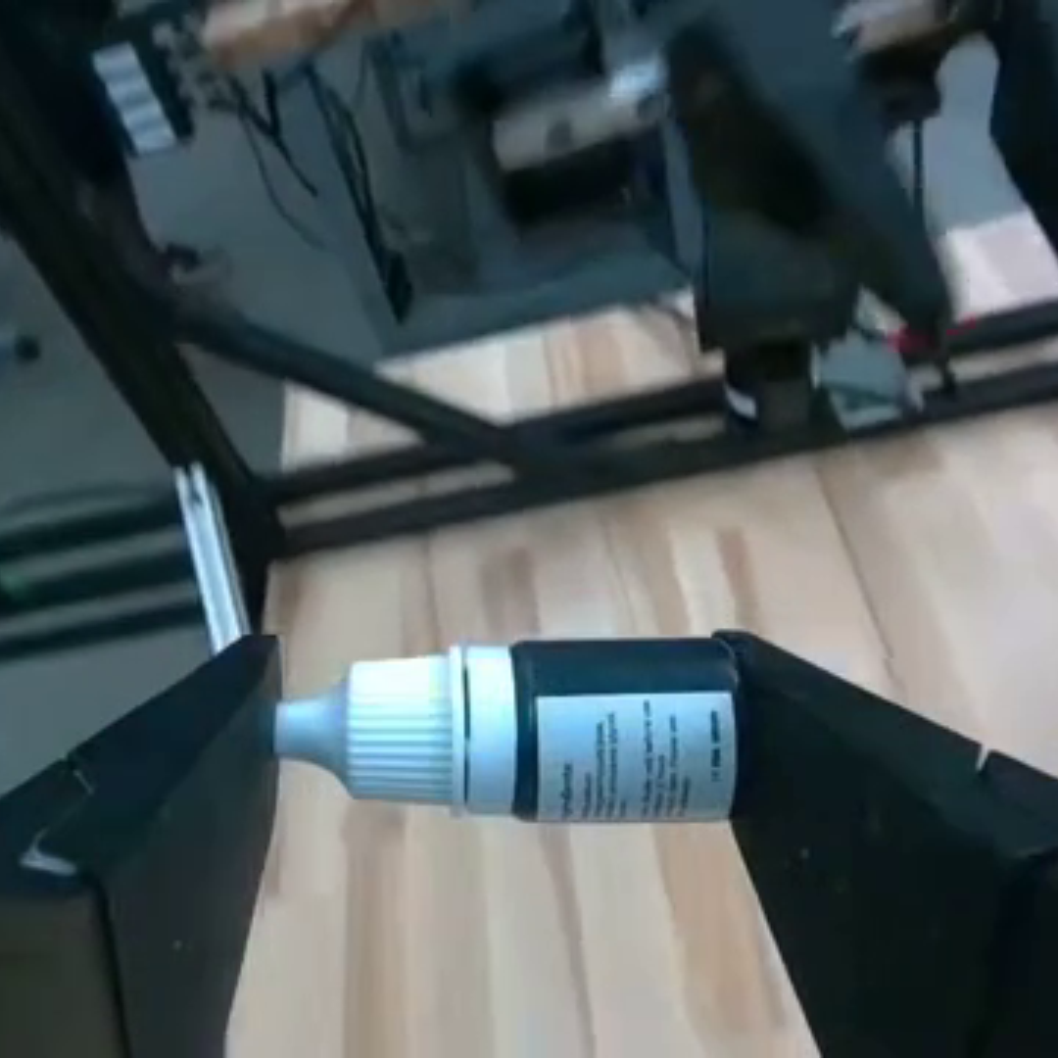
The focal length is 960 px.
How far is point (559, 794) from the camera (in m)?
0.09
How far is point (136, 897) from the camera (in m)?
0.07
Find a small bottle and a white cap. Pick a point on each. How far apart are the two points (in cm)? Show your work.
Small bottle: pixel (562, 730), depth ≈ 8.9 cm
White cap: pixel (412, 733), depth ≈ 9.1 cm
Difference in the image plane ≈ 1.4 cm
Depth difference = 9.1 − 8.9 = 0.2 cm
Distance = √(difference in the image plane² + depth difference²) = √(1.4² + 0.2²) = 1.4 cm
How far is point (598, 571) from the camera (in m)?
0.60
